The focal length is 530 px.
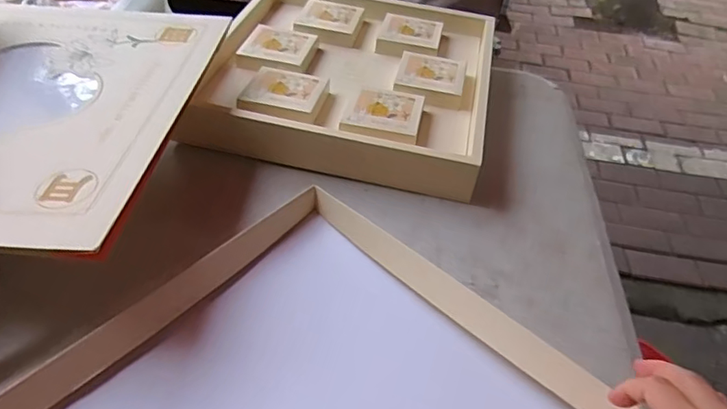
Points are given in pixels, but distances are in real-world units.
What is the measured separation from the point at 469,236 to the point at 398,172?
0.111 meters

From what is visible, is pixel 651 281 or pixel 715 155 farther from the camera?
pixel 715 155

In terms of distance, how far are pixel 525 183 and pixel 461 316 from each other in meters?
0.217

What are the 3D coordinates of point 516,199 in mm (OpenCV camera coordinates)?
(174, -6, 595)

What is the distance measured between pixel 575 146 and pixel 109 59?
1.824ft

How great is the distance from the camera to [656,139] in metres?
2.068

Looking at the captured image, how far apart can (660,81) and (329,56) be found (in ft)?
7.398

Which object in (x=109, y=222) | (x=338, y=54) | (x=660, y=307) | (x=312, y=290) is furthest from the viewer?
(x=660, y=307)

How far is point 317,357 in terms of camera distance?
468 mm

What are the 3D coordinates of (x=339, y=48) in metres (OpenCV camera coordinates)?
(-0.033, -0.218, 0.743)

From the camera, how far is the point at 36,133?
1.513ft

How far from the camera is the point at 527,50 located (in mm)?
2561

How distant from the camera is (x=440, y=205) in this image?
0.595 metres

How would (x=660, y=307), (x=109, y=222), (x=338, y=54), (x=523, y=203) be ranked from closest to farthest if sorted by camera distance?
(x=109, y=222), (x=523, y=203), (x=338, y=54), (x=660, y=307)

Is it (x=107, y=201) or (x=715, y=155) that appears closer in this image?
(x=107, y=201)

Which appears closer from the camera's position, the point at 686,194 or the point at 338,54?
the point at 338,54

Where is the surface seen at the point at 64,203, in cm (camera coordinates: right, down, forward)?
(-22.4, -0.1, 40.7)

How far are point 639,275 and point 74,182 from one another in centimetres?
154.4

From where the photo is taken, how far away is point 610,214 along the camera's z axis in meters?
1.691

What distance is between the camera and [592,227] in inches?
22.46

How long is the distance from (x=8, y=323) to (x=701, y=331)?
62.92 inches

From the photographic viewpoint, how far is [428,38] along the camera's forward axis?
2.474 feet

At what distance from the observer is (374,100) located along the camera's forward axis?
616 millimetres
